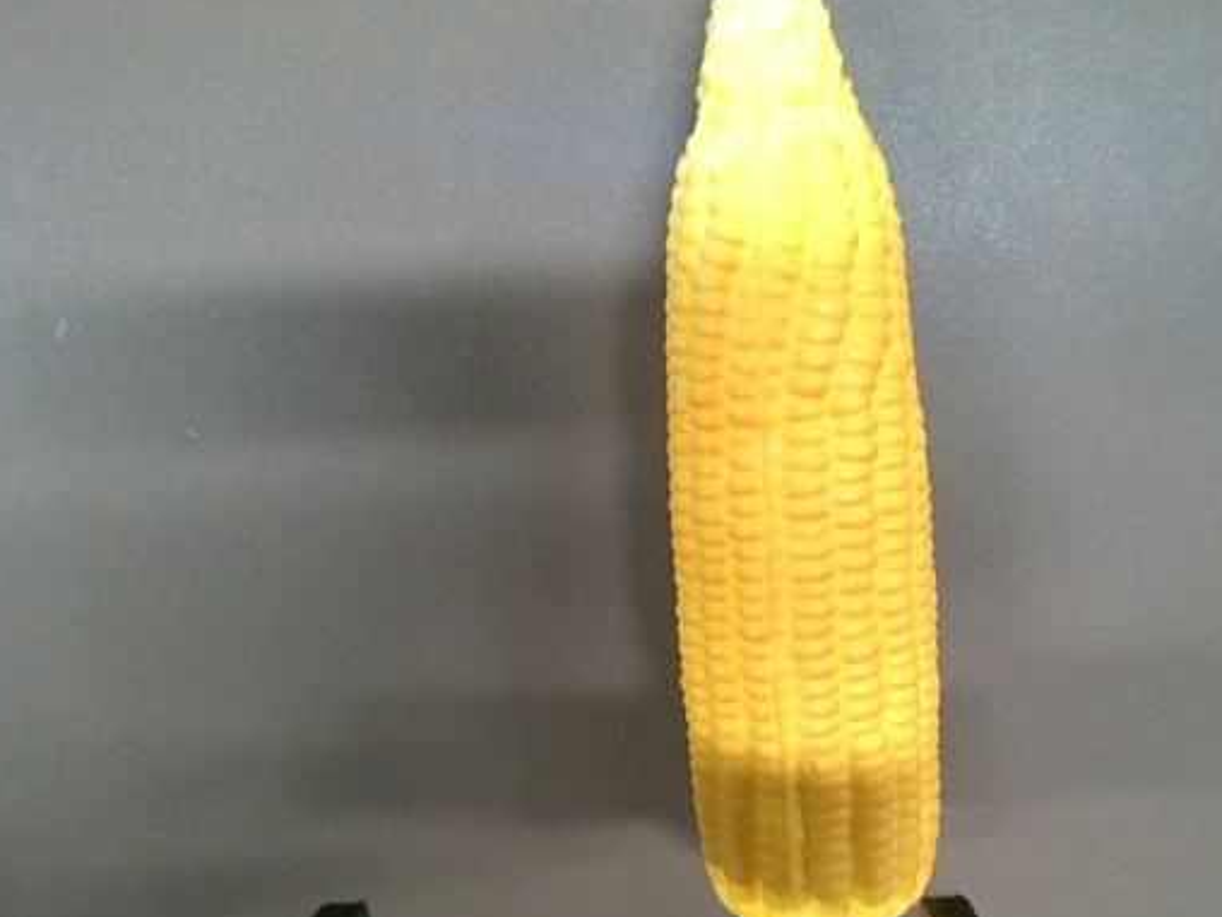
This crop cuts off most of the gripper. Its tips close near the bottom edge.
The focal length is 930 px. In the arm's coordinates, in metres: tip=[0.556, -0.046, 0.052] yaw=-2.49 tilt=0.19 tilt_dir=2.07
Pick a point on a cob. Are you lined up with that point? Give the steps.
Cob: at (797, 465)
Where the gripper would land: (669, 749)
Gap right in the image ~ 0.027 m
Gap up in the image ~ 0.076 m
Image right, in the arm's axes = (cos(yaw), sin(yaw)) = (cos(-2.49), sin(-2.49)) = (-0.795, -0.606)
Image up, in the arm's axes = (-sin(yaw), cos(yaw)) = (0.606, -0.795)
Move = gap right * image right + gap up * image up = 0.027 * (-0.795, -0.606) + 0.076 * (0.606, -0.795) = (0.025, -0.077) m
Goal = tip + move = (0.556, -0.046) + (0.025, -0.077) = (0.581, -0.123) m
Distance to move = sqrt(0.025**2 + (-0.077)**2) = 0.081 m
Lined up (within 0.02 m)? 0.081 >= 0.02, so no
